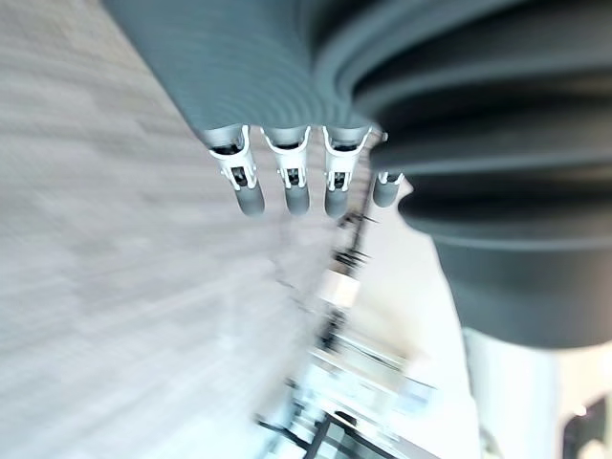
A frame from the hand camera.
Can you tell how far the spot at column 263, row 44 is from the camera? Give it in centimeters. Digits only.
6.3
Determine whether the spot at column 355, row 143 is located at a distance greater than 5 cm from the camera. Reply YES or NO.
YES
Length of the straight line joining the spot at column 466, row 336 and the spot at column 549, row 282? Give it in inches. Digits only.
1.9
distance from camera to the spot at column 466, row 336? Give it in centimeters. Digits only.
10.6
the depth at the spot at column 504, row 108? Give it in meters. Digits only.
0.052
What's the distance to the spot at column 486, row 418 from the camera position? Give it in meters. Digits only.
0.125
